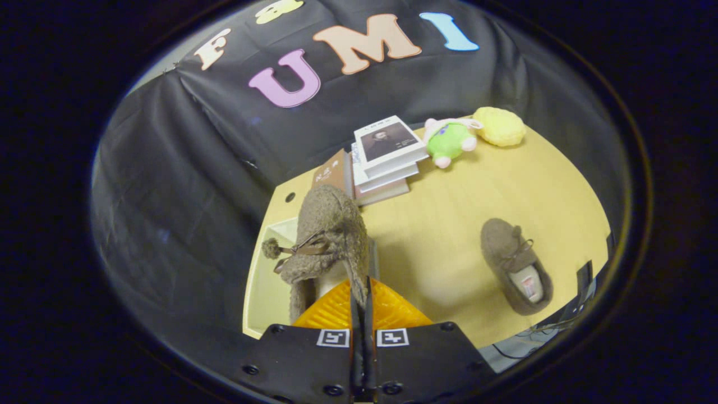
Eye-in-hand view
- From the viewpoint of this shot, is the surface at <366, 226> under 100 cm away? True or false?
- true
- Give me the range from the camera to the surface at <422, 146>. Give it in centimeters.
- approximately 40.0 cm
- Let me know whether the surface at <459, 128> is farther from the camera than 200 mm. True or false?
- true
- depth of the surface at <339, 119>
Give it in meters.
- approximately 0.754 m
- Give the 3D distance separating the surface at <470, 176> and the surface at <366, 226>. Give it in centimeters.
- approximately 31.8 cm
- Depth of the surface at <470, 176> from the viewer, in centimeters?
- approximately 42.0 cm
